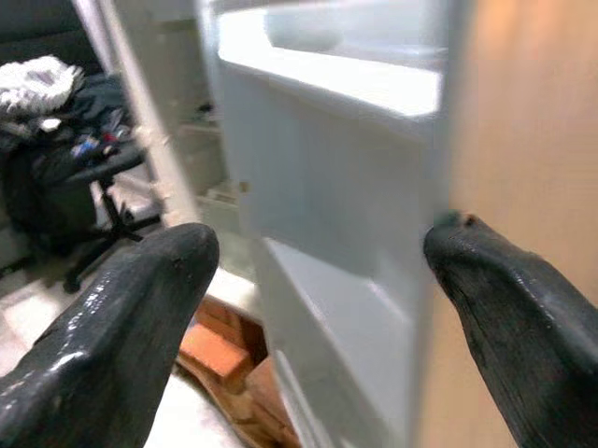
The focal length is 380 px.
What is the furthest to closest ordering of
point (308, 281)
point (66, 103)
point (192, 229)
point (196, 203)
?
point (66, 103) > point (196, 203) > point (308, 281) > point (192, 229)

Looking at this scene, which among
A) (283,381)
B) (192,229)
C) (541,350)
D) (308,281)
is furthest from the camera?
(283,381)

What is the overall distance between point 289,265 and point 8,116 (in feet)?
3.814

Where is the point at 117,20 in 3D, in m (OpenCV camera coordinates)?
(-0.323, -0.360, 0.667)

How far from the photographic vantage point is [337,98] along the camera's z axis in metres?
0.200

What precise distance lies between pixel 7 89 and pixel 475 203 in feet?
4.941

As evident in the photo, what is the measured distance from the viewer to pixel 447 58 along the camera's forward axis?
10.9 cm

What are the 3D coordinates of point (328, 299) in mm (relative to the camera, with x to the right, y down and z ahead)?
(29, 75, 358)

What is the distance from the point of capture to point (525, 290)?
0.214 ft

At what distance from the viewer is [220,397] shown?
0.889 meters

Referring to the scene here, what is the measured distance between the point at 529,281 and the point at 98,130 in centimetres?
141.2

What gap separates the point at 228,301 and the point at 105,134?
30.50 inches

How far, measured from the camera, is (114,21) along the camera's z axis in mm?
667

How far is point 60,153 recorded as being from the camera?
3.728 ft

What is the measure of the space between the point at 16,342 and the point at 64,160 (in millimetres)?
598

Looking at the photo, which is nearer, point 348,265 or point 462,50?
point 462,50

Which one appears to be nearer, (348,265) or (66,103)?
(348,265)

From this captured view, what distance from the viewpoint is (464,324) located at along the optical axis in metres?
0.086

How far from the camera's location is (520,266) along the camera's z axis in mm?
69

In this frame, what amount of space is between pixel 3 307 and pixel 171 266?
165.4cm

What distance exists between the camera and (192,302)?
0.090m

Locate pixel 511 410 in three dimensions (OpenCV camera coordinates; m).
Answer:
(0.041, 0.036, 0.071)
